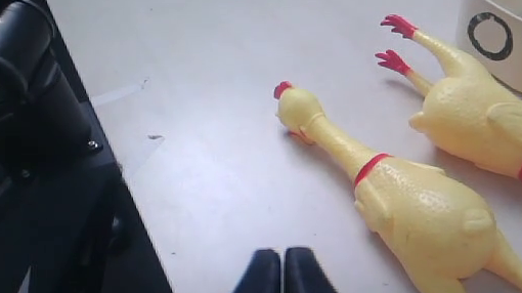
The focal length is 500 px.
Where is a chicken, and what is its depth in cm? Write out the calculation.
Pixel: (439, 227)
Edges: (400, 260), (476, 193)
Span in pixels = √((476 − 400)² + (260 − 193)²) = 101 px
True span ≈ 8.2 cm
Depth = focal length × true span ÷ span in pixels = 500 × 8.2 ÷ 101 = 40.6 cm
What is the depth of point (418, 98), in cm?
59.2
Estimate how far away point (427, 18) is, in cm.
69.9
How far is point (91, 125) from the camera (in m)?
0.56
